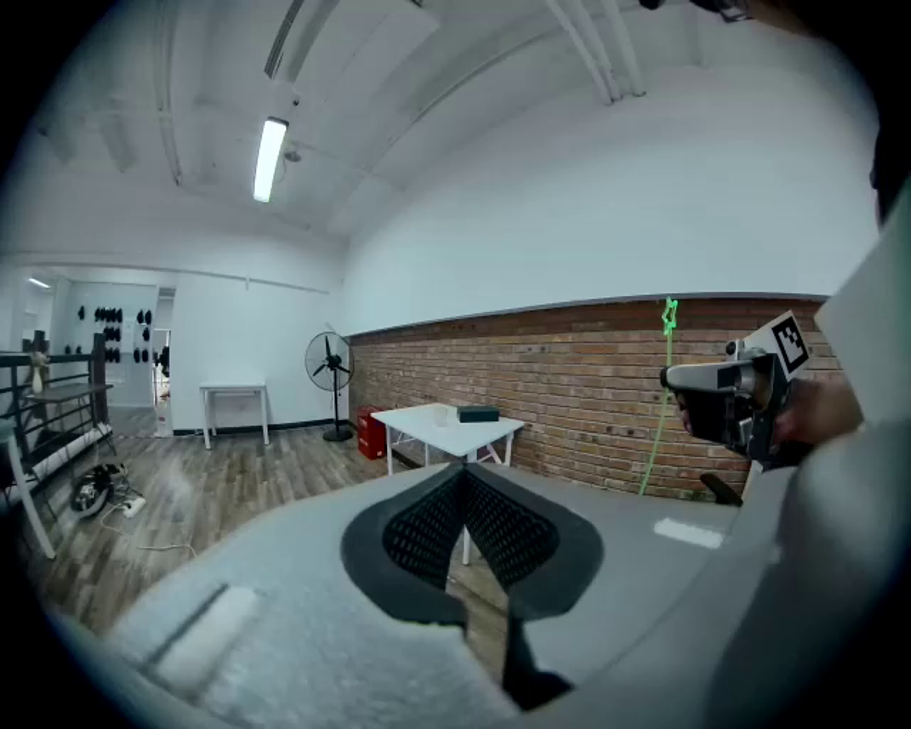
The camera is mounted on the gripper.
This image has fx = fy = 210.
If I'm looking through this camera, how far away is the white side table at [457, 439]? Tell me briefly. Around 38.2 in.
